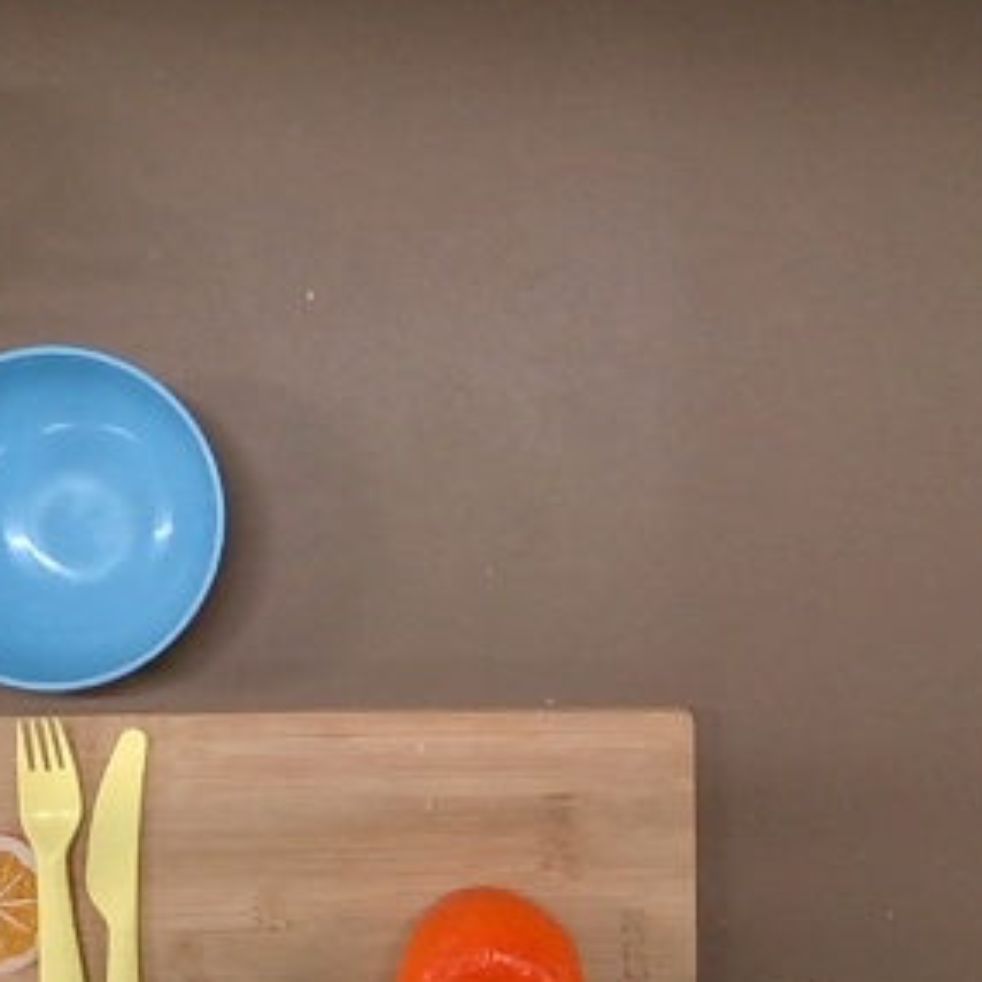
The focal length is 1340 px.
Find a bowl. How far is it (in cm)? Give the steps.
Position in the image: (49, 508)
Endpoints: (51, 346), (51, 690)
Apparent size = 690 - 346 = 344 px
Actual size ≈ 13.5 cm
Distance = focal length · actual size / apparent size = 1340 · 13.5 / 344 = 52.6 cm
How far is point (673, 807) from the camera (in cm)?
55.8
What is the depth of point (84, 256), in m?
0.57
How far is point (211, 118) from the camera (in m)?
0.57
